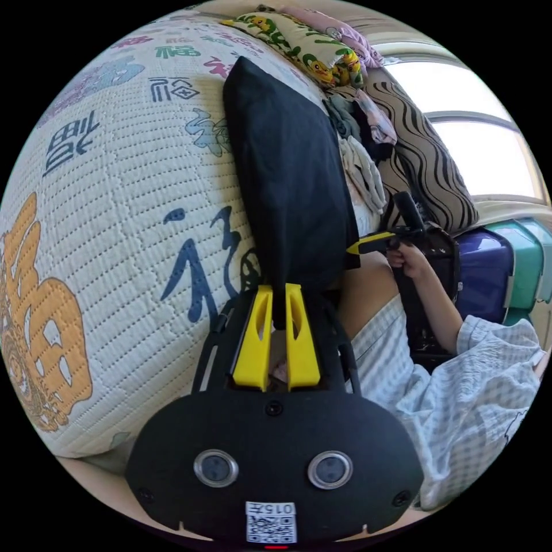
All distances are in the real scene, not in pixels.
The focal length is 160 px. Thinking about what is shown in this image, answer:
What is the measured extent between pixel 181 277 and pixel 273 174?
0.128 meters

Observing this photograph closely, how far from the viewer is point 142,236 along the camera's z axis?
9.0cm

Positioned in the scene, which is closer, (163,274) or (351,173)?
(163,274)

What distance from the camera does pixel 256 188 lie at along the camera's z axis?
0.455 feet

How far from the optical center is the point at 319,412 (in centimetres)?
4.3

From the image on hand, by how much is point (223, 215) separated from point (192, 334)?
0.350 ft

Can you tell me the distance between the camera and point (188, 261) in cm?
11.4

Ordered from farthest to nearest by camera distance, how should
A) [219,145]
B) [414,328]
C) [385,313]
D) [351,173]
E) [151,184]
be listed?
[414,328] → [351,173] → [385,313] → [219,145] → [151,184]

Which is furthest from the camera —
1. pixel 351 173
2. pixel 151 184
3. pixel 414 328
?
pixel 414 328

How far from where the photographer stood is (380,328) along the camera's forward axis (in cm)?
28.9

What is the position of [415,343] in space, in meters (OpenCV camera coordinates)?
(0.699, 0.314, 0.605)

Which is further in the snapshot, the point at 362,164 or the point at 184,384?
the point at 362,164

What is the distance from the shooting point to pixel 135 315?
85 millimetres

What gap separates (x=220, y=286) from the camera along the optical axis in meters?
0.132

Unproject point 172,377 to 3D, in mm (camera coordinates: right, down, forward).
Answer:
(-83, 76, 99)

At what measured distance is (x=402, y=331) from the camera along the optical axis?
288mm

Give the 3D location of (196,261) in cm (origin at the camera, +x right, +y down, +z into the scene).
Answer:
(-6.5, -1.6, 11.8)

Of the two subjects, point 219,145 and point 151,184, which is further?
point 219,145

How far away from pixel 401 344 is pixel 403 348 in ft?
0.043

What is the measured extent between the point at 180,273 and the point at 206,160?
0.361ft

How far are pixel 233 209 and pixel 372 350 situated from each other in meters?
0.325

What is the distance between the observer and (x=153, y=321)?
3.70 inches

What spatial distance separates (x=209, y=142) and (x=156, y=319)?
172 millimetres
